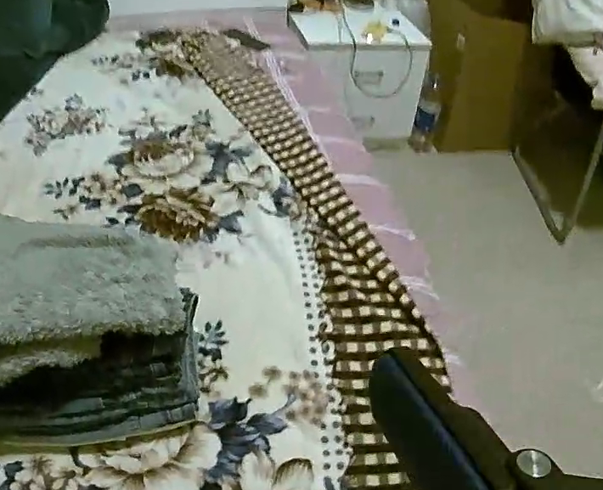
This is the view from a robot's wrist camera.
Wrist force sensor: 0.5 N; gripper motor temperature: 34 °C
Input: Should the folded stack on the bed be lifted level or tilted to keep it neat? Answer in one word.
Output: Level
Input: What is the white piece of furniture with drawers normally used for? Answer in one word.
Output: Storage
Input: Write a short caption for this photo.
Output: A folded stack of cloth rests on a bed with a floral blanket in a bedroom.
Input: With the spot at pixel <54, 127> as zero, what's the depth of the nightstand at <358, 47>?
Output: Just about 48 centimetres.
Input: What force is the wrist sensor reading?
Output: 0.5 N
